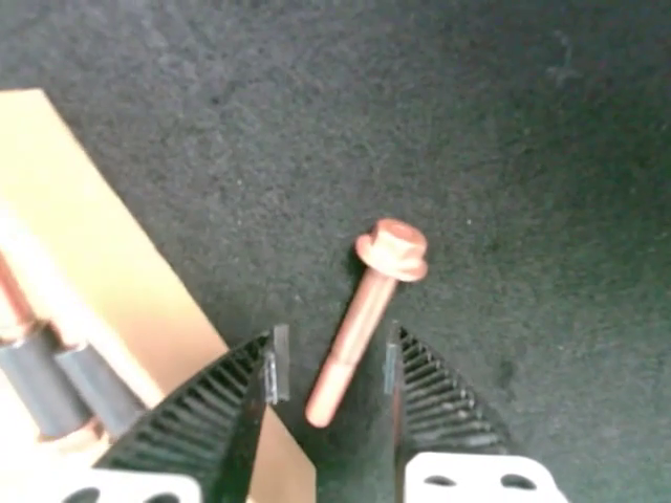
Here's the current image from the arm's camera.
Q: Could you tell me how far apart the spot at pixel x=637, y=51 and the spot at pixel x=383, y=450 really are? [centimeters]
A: 14.7 cm
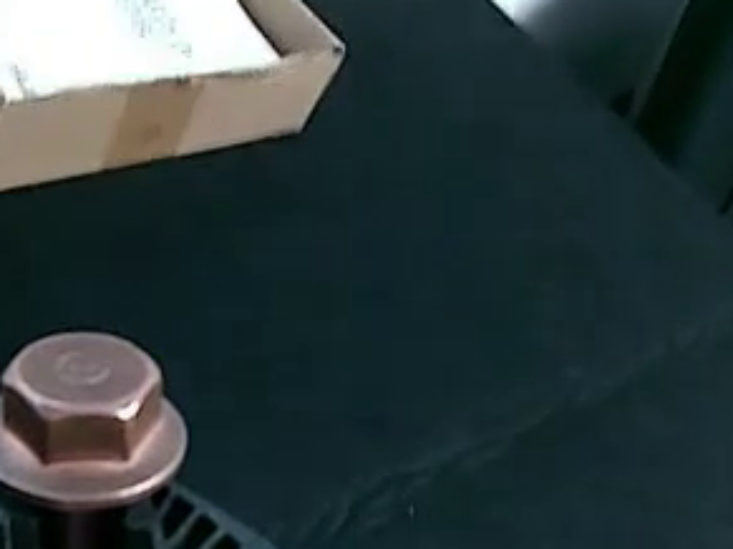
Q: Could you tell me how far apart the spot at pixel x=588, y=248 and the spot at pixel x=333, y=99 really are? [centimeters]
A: 15.6 cm
